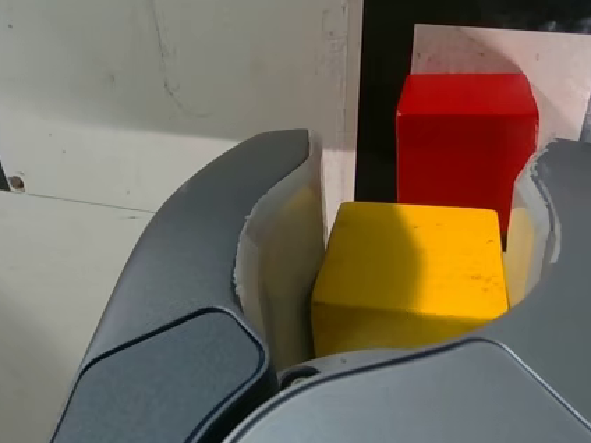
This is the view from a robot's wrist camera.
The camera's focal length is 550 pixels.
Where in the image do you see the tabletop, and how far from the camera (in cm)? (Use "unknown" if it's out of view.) <158, 4>, 19.9 centimeters
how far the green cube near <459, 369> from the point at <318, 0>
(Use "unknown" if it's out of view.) unknown
